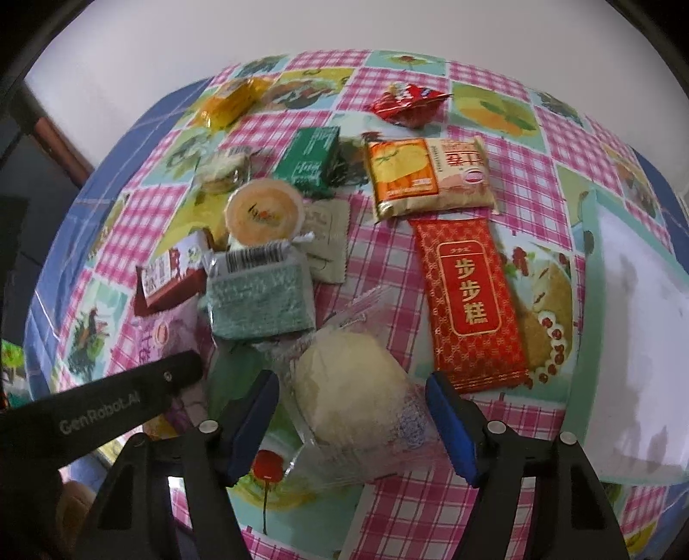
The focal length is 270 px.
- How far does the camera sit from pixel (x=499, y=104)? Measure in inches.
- Roughly 8.5 inches.
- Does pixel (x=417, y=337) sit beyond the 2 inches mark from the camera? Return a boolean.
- True
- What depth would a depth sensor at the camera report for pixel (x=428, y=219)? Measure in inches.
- Roughly 6.9 inches.
